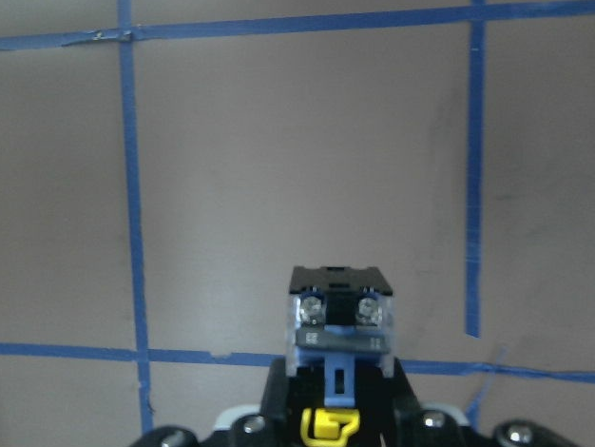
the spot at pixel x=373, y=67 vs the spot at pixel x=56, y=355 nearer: the spot at pixel x=373, y=67
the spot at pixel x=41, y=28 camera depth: 33cm
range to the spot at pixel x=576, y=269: 29cm
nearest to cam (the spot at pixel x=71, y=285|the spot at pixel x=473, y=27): the spot at pixel x=473, y=27
